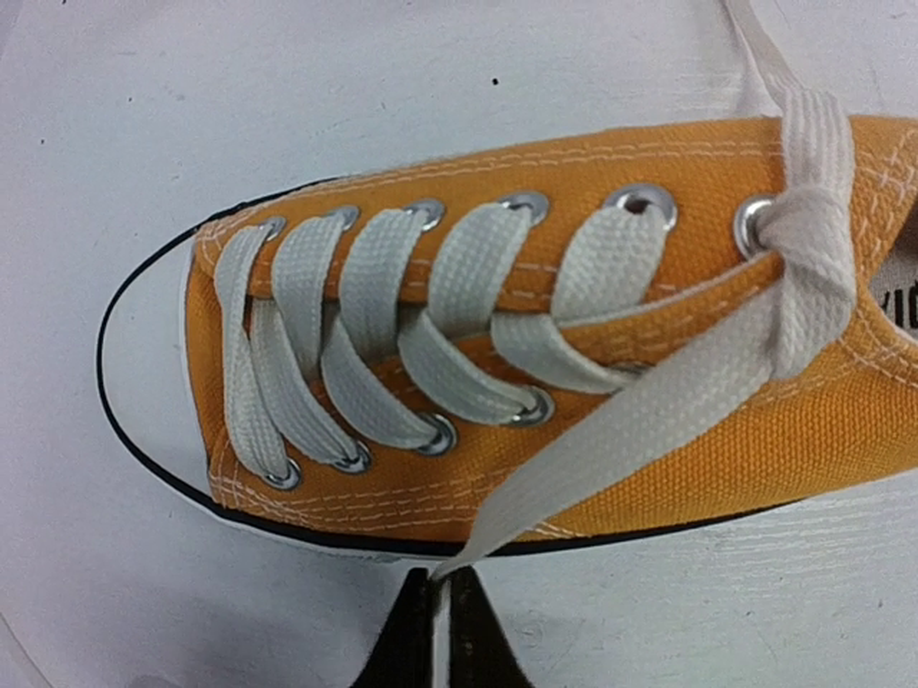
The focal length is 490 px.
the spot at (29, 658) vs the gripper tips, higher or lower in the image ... lower
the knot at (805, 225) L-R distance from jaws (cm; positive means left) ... -3.5
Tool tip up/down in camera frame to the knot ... up
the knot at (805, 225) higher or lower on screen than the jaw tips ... higher
